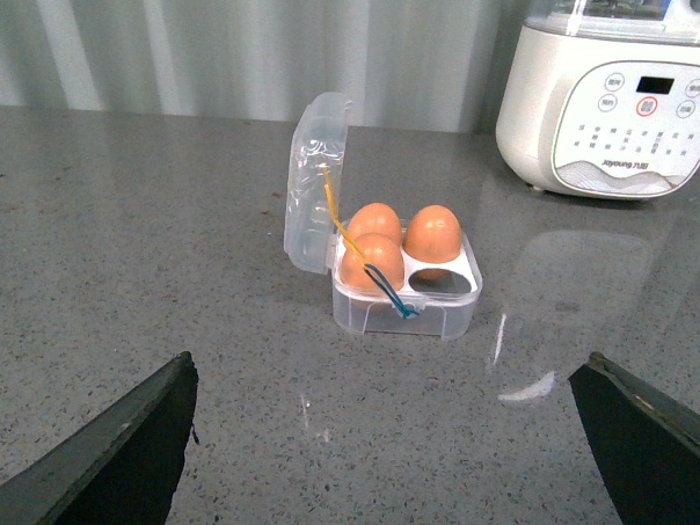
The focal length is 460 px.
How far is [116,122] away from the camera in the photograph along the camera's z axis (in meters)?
0.707

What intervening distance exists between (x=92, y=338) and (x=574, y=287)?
36.2 centimetres

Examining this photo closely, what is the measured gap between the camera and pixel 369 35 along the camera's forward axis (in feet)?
2.243

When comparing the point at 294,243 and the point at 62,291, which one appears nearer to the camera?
the point at 294,243

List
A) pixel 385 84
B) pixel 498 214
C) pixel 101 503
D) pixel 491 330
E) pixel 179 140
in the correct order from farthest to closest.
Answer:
pixel 385 84
pixel 179 140
pixel 498 214
pixel 491 330
pixel 101 503

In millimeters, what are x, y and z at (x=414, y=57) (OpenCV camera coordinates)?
(96, -306, 696)

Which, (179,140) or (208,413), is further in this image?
(179,140)

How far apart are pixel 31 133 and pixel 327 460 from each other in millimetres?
664

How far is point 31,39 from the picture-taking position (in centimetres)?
69.6

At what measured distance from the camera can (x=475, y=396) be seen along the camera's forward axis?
27.2cm

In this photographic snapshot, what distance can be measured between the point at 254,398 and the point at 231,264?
0.146 meters

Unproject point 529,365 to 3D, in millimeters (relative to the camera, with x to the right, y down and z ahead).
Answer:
(115, 66, 297)

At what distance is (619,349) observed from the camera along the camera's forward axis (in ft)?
1.039

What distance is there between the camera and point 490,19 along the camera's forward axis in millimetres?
666

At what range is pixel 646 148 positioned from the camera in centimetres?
47.4

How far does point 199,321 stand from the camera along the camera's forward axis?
0.314 metres

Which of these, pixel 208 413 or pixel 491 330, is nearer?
pixel 208 413

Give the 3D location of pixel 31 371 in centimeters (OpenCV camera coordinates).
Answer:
(-18.9, 6.5, 26.8)

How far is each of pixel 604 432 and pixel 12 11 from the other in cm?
89.8

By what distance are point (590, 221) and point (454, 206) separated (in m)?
0.141

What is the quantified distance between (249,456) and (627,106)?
0.467m

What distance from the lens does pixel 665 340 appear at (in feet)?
1.077

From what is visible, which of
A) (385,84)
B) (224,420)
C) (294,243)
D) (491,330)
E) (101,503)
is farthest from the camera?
(385,84)
